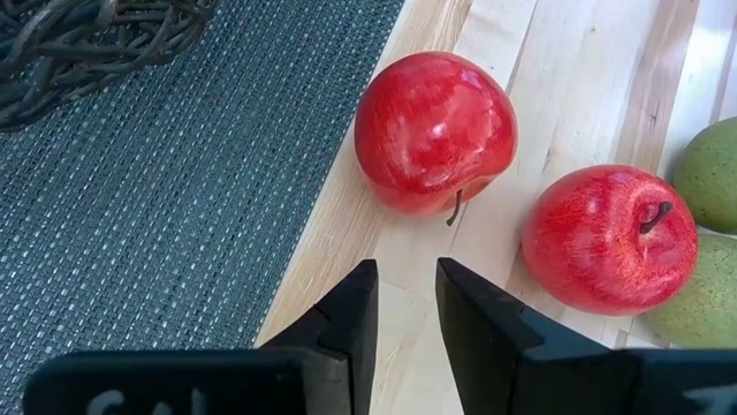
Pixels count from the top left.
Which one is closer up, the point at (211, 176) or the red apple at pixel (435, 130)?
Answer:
the red apple at pixel (435, 130)
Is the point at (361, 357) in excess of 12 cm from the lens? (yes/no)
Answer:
no
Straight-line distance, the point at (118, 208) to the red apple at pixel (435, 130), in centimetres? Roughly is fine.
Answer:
17 cm
